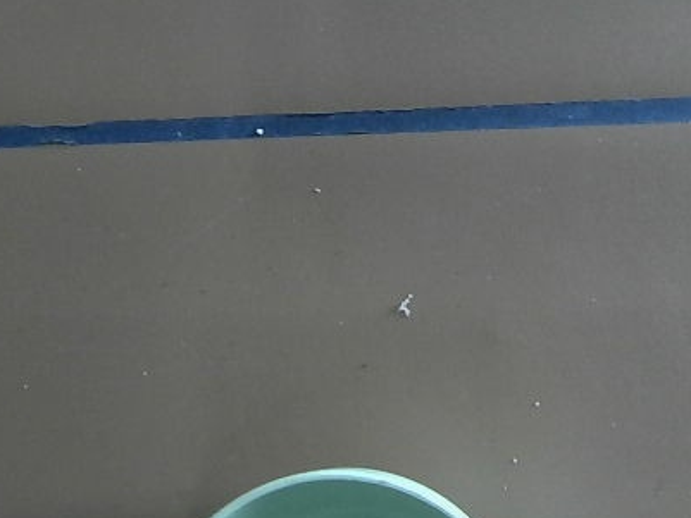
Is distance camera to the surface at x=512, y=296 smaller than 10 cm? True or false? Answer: False
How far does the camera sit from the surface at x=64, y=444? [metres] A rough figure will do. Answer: 0.36 m
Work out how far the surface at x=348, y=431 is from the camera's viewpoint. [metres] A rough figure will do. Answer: 0.33 m
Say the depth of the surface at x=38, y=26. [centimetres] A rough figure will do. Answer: 36 cm
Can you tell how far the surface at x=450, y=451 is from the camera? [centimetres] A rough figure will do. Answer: 32 cm
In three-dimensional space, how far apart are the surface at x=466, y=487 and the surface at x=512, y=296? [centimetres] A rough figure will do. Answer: 8 cm
